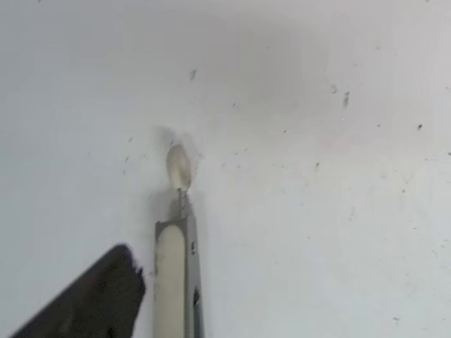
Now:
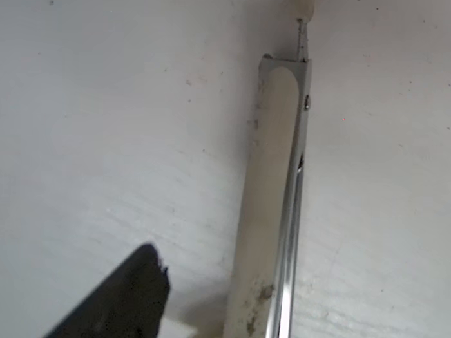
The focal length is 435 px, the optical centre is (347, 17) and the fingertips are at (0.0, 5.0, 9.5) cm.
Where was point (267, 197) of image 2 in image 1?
[171, 327]
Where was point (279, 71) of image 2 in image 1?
[168, 229]
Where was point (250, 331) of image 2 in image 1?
out of view
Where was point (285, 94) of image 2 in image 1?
[174, 244]
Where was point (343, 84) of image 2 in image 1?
[221, 228]
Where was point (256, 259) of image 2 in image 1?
out of view
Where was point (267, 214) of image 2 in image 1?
out of view
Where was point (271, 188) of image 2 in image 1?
[173, 320]
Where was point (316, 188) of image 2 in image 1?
[216, 318]
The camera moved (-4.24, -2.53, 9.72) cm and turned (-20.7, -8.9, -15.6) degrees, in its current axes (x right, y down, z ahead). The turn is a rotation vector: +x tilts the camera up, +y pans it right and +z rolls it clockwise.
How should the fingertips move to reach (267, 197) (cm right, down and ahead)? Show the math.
Same point in image 1: (171, 327)
Lens distortion: small, but non-square pixels can throw off triangulation
Depth by eye ≈ 14.4 cm
Right of the camera ≈ -2.7 cm
Down from the camera ≈ 5.6 cm
From the fingertips = (right, down, depth) - fingertips = (-2.7, 5.6, 14.4) - (0.0, 5.0, 9.5) = (-2.7, 0.6, 4.9) cm
Between the fingers? no
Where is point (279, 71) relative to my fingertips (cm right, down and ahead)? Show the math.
Same point in image 1: (168, 229)
Lens distortion: small, but non-square pixels can throw off triangulation
Depth by eye ≈ 15.0 cm
Right of the camera ≈ -2.4 cm
Down from the camera ≈ 1.7 cm
From the fingertips = (right, down, depth) - fingertips = (-2.4, 1.7, 15.0) - (0.0, 5.0, 9.5) = (-2.4, -3.3, 5.5) cm
Between the fingers? no
